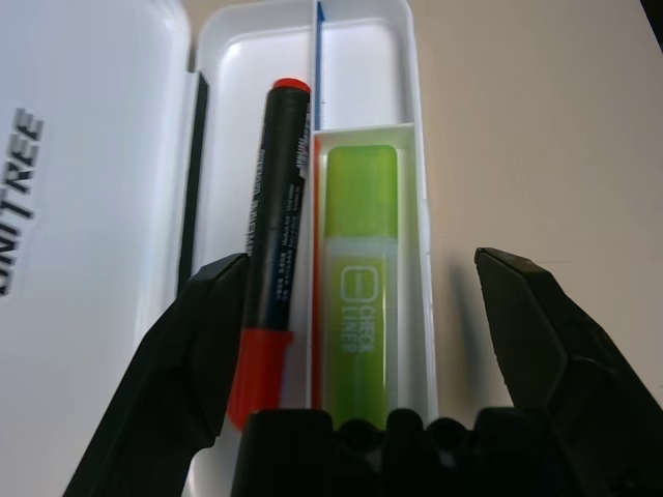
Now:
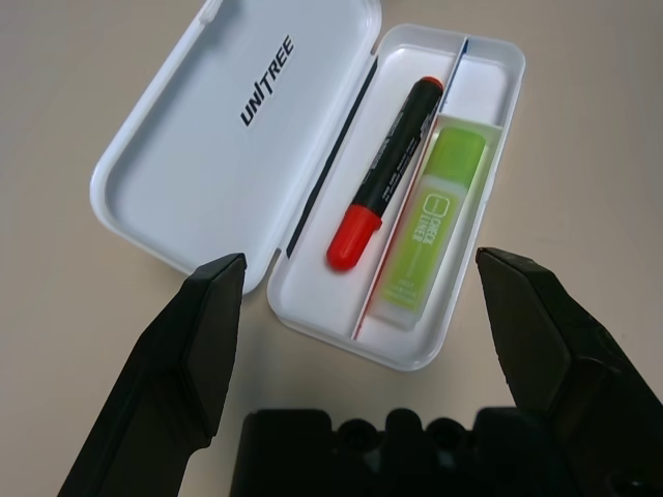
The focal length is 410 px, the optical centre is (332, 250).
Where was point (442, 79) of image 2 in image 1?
[305, 70]
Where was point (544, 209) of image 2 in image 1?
[509, 223]
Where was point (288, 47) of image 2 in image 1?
[31, 127]
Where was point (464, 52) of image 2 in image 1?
[321, 19]
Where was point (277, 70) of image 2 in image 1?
[26, 176]
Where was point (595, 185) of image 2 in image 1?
[565, 162]
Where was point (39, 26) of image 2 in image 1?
out of view
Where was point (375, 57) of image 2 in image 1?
[198, 74]
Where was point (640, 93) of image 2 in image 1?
[577, 2]
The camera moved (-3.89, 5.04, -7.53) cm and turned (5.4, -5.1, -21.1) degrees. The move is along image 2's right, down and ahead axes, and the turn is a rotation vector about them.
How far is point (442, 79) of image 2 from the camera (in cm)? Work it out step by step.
Same point in image 1: (305, 70)
Lens distortion: small
Without the rotation = (305, 70) rotated by (-5.4, 5.1, 21.1) degrees = (399, 122)
Parallax in x = 399 - 442 = -43 px
Pixels from centre = 399 - 332 = 67 px
Depth = (focal length · move right - pixels from centre · move ahead) / parallax = (410 · (-3.89) - 67 · (-7.53)) / (-43) = (-1594.9 - (-504.51)) / (-43) = -1090.39 / (-43) = 25.4 cm
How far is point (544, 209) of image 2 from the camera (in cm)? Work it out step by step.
Same point in image 1: (509, 223)
Lens distortion: small
Without the rotation = (509, 223) rotated by (-5.4, 5.1, 21.1) degrees = (545, 336)
Parallax in y = 336 - 209 = 127 px
Pixels from centre = 336 - 250 = 86 px
Depth = (focal length · move down - pixels from centre · move ahead) / parallax = (410 · 5.04 - 86 · (-7.53)) / 127 = (2066.4 - (-647.58)) / 127 = 2713.98 / 127 = 21.4 cm
